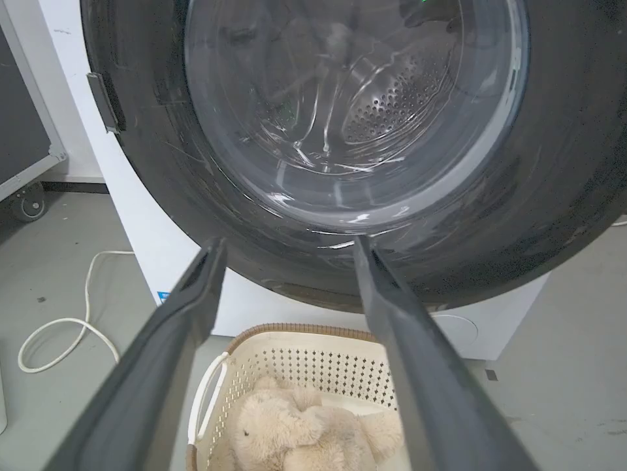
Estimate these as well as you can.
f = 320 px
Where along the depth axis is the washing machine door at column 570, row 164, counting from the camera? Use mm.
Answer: It's 292 millimeters away.
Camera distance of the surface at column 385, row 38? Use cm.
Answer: Close to 31.9 centimeters.
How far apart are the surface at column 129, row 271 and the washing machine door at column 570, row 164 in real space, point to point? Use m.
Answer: ~0.877 meters
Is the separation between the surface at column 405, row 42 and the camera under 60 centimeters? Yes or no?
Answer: yes
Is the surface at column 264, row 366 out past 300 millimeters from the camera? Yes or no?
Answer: yes
